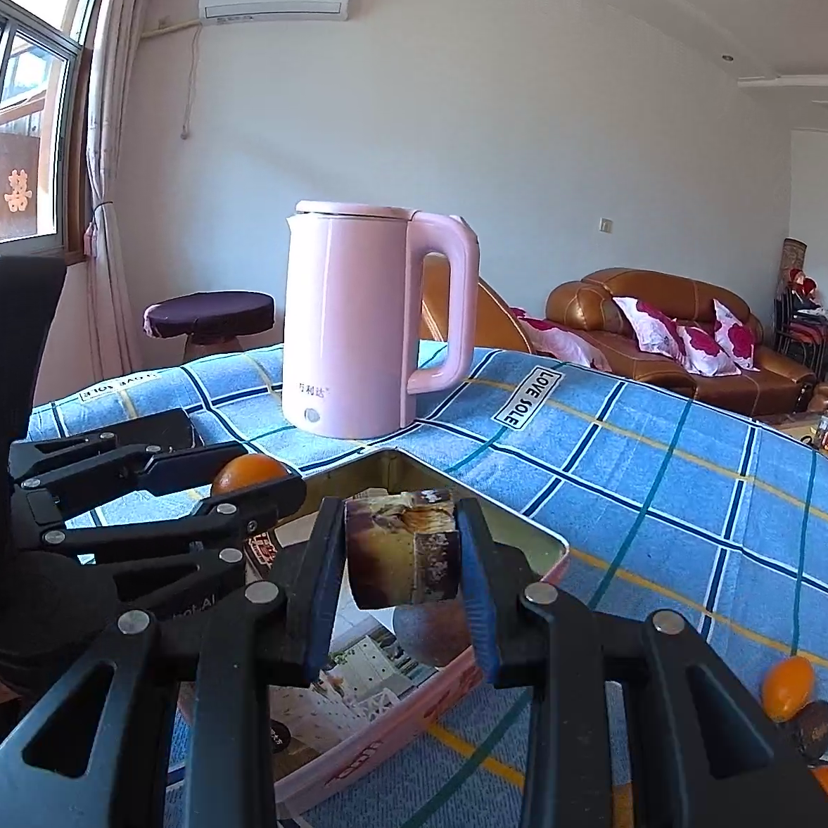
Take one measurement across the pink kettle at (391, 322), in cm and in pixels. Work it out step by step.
Real size ≈ 17.8 cm
Opposite edges: (285, 318), (475, 326)
Size in pixels = sqrt((475 - 285)^2 + (326 - 318)^2) = 190 px
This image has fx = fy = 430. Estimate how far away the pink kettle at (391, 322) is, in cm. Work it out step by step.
Depth = focal length * real size / size in pixels = 430 * 17.8 / 190 = 40.3 cm
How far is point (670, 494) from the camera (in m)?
0.302
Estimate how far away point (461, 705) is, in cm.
16.4
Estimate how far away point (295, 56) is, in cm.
170.6
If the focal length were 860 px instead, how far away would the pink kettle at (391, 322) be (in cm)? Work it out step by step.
Depth = focal length * real size / size in pixels = 860 * 17.8 / 190 = 80.6 cm
